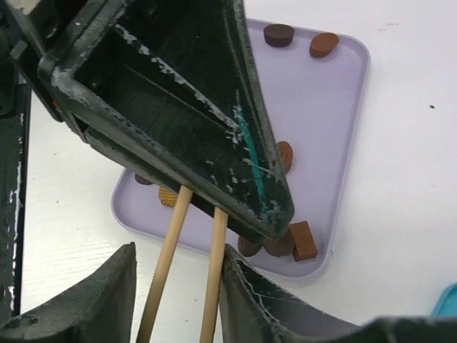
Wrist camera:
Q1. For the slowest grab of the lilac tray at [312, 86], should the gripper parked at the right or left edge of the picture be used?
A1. Left.

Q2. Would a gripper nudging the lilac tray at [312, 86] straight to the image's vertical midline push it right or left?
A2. Left.

